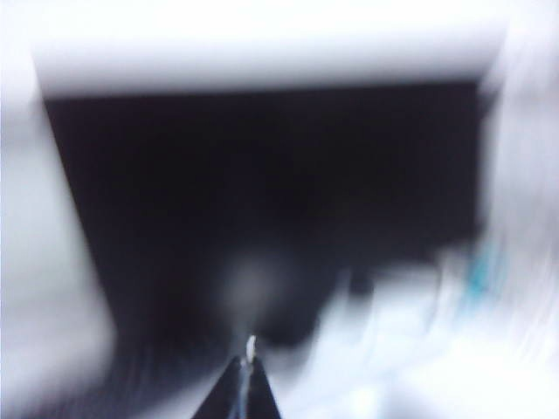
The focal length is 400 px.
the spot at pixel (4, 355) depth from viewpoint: 515 millimetres.
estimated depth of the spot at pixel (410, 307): 611 millimetres.
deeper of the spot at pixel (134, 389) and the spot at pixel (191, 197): The spot at pixel (134, 389).
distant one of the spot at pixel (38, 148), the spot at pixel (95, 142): The spot at pixel (38, 148).
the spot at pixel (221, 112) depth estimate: 376 millimetres.
